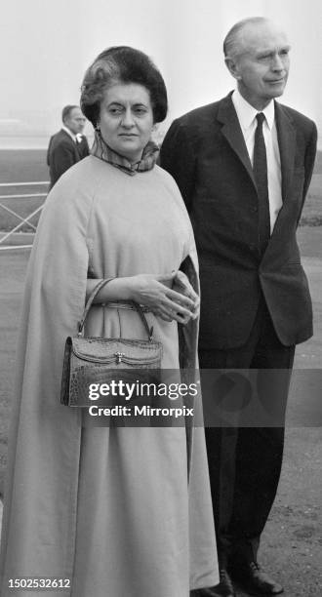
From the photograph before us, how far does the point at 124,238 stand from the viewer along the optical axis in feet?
9.55

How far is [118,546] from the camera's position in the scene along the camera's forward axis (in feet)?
9.86

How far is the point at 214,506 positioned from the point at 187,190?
95 cm

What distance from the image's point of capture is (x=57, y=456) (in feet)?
9.82

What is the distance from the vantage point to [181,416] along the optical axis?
3100 millimetres

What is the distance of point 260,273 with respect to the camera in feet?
11.4

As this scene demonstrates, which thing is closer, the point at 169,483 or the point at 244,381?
the point at 169,483

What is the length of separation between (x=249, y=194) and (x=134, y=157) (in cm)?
54

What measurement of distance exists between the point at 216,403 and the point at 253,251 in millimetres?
526

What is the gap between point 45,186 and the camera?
1427cm

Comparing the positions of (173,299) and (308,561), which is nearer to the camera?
(173,299)

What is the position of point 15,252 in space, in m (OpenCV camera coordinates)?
(-1.60, -0.51, 13.17)

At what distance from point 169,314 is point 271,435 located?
2.83 ft

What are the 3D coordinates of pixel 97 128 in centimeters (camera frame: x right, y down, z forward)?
(-16, -43, 302)

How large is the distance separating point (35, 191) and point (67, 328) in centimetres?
1129

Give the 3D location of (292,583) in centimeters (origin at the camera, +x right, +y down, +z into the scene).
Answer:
(40, 87, 365)

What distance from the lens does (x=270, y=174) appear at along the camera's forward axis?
349 centimetres

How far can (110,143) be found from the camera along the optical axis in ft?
9.77

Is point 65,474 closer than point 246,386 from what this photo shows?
Yes

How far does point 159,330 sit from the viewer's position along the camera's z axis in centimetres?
304

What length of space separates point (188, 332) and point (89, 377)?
434 mm
